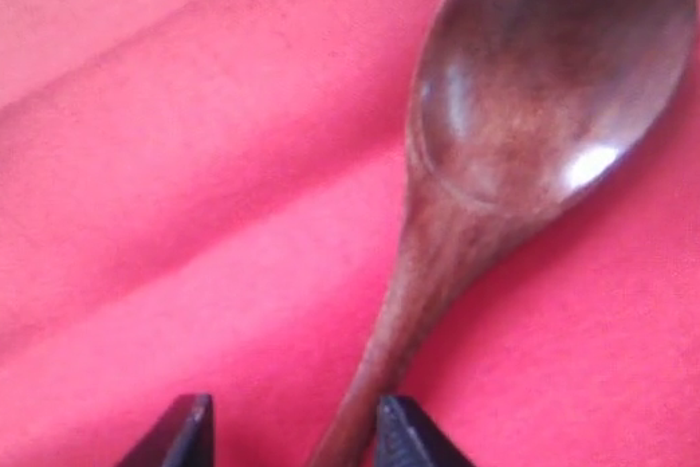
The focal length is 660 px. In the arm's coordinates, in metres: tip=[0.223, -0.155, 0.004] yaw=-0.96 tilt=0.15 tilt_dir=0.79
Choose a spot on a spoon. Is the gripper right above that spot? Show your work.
Spoon: at (537, 85)
Where the gripper would land: (304, 406)
Offset right in the picture ≈ 0.041 m
Offset up in the picture ≈ 0.063 m
Picture right, in the arm's axes = (cos(yaw), sin(yaw)) = (cos(-0.96), sin(-0.96)) = (0.574, -0.819)
Picture up, in the arm's axes = (-sin(yaw), cos(yaw)) = (0.819, 0.574)
Move = offset right · picture right + offset up · picture up = 0.041 · (0.574, -0.819) + 0.063 · (0.819, 0.574) = (0.075, 0.003) m
Target = tip + move = (0.223, -0.155) + (0.075, 0.003) = (0.298, -0.152) m
Length of the move = √(0.075² + 0.003²) = 0.075 m
Lined up (within 0.02 m)? 0.075 ≥ 0.02, so no
